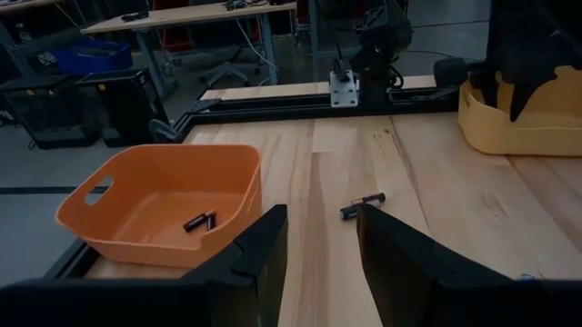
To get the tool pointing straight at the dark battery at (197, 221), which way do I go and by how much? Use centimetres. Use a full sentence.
In its own frame, the gripper should go toward the dark battery at (197, 221) by 13.0 cm left and 13.4 cm down.
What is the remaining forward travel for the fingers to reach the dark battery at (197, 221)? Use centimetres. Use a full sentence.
The forward offset of the dark battery at (197, 221) from the gripper's fingertips along the approach axis is 22.4 cm.
